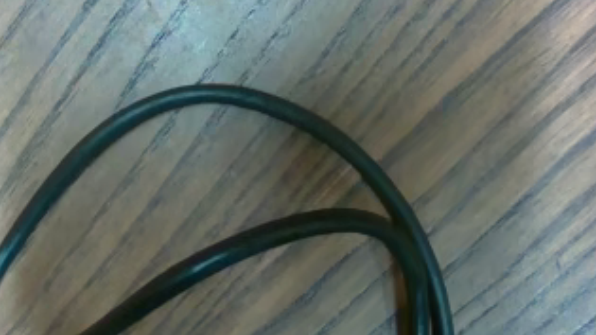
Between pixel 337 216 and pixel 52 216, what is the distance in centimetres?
6.7

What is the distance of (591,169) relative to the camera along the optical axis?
140 mm

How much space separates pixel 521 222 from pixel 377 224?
3.2 cm

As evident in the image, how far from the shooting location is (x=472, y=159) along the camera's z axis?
0.458 feet

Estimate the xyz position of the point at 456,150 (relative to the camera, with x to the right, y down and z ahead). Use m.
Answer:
(0.034, -0.003, 0.139)

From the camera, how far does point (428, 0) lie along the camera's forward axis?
13.5cm

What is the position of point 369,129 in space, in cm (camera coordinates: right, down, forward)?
(1.5, -0.8, 13.8)

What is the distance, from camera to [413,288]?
14.2 cm

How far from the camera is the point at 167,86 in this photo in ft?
0.447

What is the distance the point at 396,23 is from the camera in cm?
13.5

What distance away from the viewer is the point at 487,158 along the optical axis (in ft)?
0.458

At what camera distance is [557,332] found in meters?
0.146

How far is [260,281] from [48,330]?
0.055m

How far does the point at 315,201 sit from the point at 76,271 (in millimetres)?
59

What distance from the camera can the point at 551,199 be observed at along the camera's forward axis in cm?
14.1

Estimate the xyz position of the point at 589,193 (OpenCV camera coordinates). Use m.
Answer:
(0.063, 0.006, 0.141)

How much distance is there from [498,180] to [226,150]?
6.0 cm

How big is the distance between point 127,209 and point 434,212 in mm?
70
